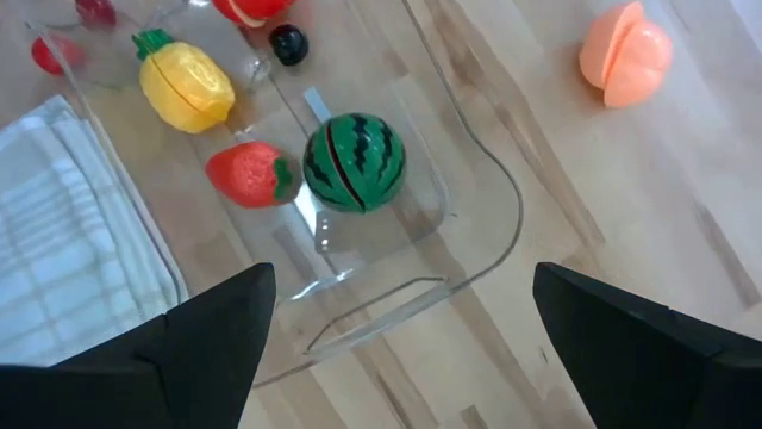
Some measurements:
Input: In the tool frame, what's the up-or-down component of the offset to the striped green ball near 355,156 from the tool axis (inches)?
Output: The gripper-frame vertical offset from the gripper line to the striped green ball near 355,156 comes out to 0.4 in up.
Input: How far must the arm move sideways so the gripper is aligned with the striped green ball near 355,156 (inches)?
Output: Seen from the wrist camera, the striped green ball near 355,156 is offset from the fingertips by 0.9 in left.
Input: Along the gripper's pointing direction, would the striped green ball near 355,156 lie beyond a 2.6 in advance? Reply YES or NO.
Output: YES
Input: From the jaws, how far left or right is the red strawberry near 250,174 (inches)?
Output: The arm's lateral step to align the jaws with the red strawberry near 250,174 is 3.5 in left.
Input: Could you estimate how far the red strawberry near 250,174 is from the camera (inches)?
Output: The camera is separated from the red strawberry near 250,174 by 9.1 in.
